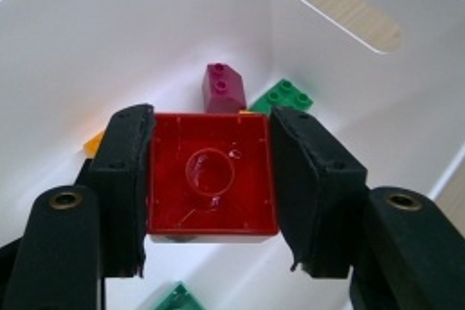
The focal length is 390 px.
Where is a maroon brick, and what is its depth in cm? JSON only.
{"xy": [224, 87], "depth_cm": 30.1}
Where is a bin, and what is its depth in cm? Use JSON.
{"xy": [65, 38], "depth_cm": 22.1}
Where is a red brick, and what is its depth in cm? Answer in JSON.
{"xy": [209, 182], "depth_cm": 9.3}
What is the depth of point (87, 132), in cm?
29.3
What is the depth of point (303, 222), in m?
0.078
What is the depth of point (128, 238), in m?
0.076
